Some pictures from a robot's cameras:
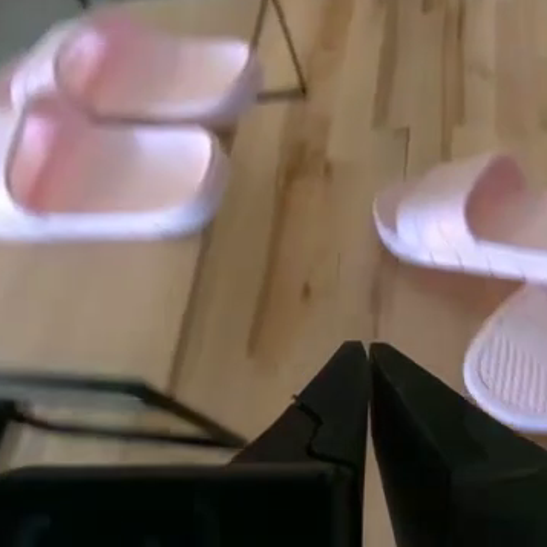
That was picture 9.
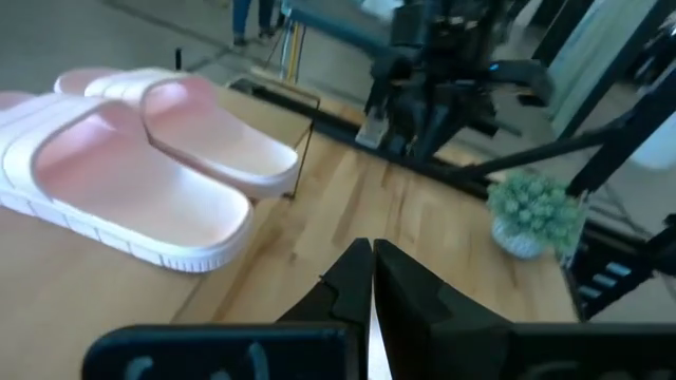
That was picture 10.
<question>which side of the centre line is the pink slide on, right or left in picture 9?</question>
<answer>right</answer>
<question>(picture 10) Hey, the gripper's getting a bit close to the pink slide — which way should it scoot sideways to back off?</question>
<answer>right</answer>
